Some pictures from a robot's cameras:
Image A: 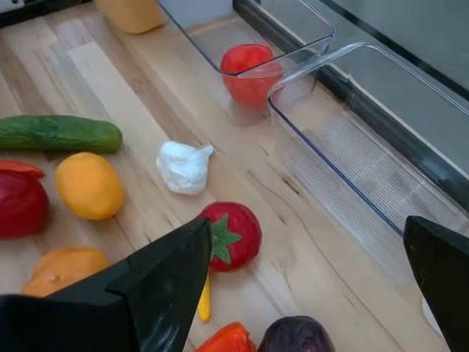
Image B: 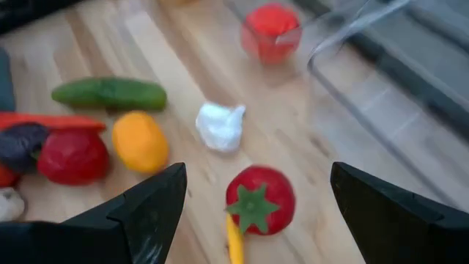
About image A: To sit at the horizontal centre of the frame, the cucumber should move right.
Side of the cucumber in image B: left.
